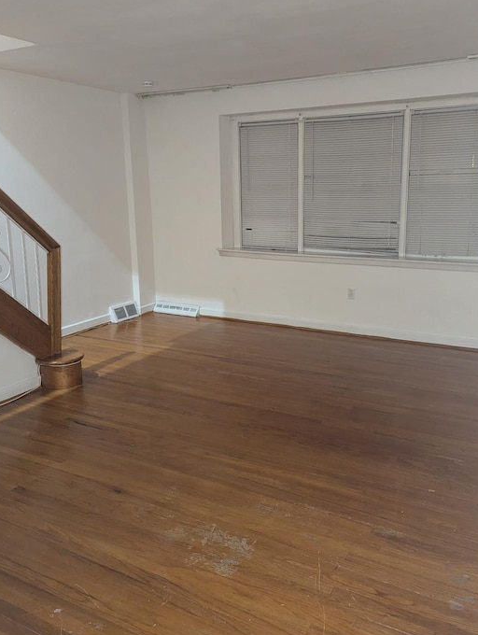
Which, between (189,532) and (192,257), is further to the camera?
(192,257)

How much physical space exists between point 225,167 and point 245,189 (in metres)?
0.33

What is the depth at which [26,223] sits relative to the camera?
393 centimetres

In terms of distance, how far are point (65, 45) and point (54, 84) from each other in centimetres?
145

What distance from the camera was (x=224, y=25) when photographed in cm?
337

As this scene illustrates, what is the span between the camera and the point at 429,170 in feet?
16.5

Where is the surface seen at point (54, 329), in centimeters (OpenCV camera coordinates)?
(-143, 9, 426)

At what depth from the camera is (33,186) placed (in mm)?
5072

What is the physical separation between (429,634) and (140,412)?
7.68 ft

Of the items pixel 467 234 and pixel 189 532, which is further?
pixel 467 234

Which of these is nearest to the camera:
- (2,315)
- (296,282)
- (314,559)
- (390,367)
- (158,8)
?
(314,559)

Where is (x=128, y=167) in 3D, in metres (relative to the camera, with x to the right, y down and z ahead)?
(-1.27, -1.72, 6.18)

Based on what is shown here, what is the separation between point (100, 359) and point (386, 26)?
3.52 meters

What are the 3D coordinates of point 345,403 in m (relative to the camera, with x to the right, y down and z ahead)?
(0.76, 0.61, 3.87)

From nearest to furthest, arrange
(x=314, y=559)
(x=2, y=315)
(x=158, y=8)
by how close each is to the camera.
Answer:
(x=314, y=559), (x=158, y=8), (x=2, y=315)

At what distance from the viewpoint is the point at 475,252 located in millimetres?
4996

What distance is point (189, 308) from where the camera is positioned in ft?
21.2

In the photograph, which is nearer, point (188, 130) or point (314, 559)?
point (314, 559)

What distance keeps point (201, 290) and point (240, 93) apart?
89.1 inches

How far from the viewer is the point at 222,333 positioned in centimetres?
572

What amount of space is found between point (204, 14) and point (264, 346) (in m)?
2.99

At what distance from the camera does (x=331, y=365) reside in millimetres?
4675

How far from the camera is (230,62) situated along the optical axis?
173 inches
